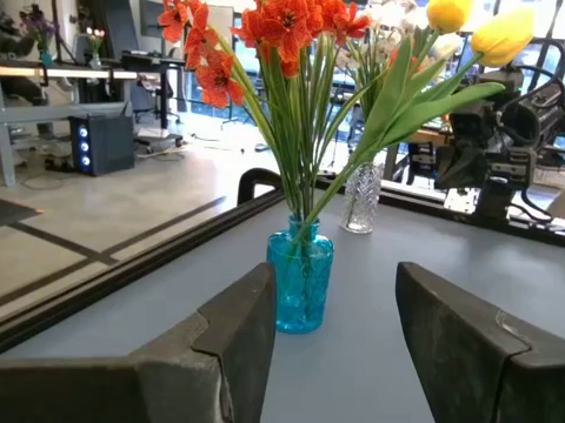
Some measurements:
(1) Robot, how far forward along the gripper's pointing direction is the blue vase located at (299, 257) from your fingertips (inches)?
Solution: Around 8.5 inches to go.
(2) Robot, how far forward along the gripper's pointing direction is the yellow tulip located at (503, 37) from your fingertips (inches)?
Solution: Around 8.4 inches to go.
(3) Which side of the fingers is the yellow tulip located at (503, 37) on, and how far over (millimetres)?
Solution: Just about 139 millimetres right.
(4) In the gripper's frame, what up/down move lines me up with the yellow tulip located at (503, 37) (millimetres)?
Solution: You'd move 84 millimetres up.
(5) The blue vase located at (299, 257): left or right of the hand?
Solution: The answer is left.
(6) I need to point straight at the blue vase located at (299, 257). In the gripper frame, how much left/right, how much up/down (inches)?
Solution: You'd move 0.5 inches left and 3.9 inches down.
